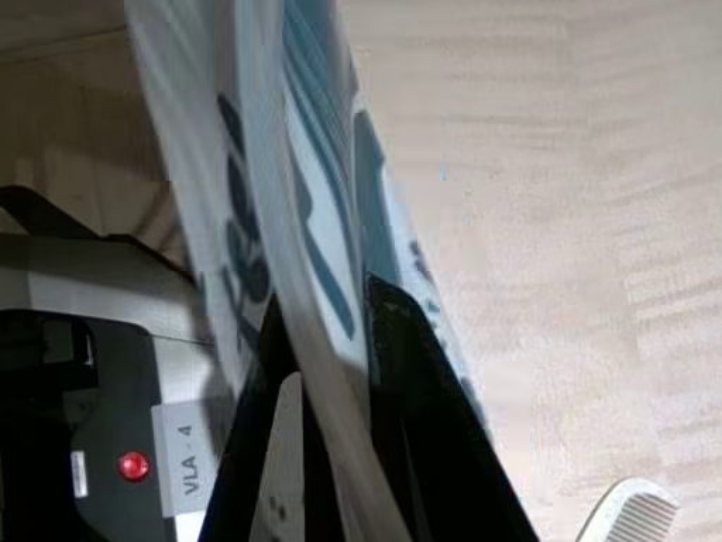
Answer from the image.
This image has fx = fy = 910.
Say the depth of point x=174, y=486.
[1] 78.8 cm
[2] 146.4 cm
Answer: 1
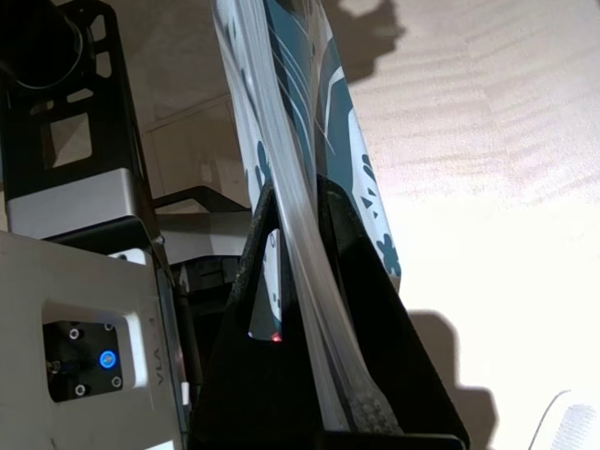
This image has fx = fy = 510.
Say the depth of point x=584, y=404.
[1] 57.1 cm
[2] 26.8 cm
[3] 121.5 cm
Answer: 2
